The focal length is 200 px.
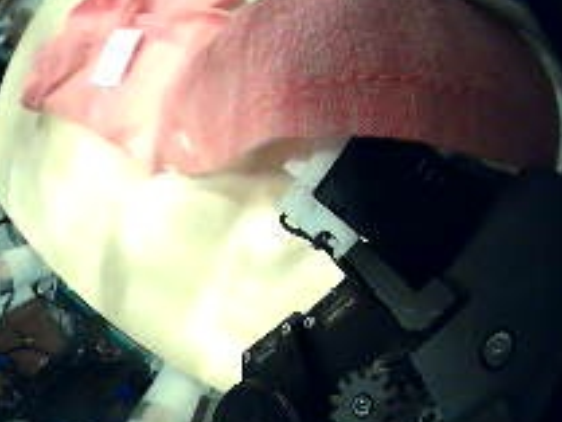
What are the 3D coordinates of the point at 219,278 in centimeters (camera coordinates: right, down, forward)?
(-7.9, 9.0, 25.2)

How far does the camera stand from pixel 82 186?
0.217 meters

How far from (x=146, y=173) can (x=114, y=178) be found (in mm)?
58

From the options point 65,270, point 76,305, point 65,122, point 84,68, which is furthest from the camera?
point 76,305

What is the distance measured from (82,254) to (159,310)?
0.581ft

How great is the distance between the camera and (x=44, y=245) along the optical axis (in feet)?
0.734

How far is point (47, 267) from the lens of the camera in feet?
0.830

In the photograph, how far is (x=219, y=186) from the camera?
0.770ft

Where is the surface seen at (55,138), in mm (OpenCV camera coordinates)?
(-380, -139, 197)

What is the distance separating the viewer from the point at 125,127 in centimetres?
19.0

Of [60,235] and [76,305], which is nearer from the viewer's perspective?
[60,235]

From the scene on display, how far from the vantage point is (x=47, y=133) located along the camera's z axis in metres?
0.192

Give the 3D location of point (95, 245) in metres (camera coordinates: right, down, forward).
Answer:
(-0.293, 0.057, 0.233)

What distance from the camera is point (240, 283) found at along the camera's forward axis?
0.255 meters

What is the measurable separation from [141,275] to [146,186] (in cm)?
13.8

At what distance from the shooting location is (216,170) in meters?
0.230

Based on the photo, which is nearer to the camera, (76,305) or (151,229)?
(151,229)

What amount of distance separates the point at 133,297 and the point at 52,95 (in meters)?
0.375

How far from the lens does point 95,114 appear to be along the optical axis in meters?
0.177

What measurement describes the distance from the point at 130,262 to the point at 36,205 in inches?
10.75

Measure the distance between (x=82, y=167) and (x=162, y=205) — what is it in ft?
0.543

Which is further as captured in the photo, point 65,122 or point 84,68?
point 65,122

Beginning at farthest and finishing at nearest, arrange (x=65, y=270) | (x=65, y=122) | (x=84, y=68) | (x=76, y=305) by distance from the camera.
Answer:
(x=76, y=305) → (x=65, y=270) → (x=65, y=122) → (x=84, y=68)
